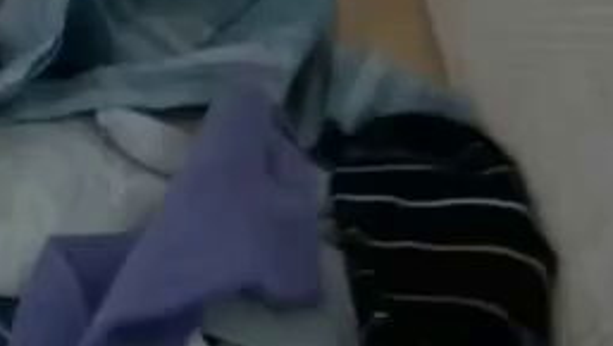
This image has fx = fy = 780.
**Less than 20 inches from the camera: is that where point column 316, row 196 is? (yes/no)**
Yes.

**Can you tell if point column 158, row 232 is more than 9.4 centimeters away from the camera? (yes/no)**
Yes.

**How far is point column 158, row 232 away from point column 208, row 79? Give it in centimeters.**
It comes to 8.6 centimeters.

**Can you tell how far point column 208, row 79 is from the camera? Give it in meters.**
I'd say 0.278 meters.

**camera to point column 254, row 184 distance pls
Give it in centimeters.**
About 23.6 centimeters.

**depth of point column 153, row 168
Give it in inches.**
That's 9.5 inches.

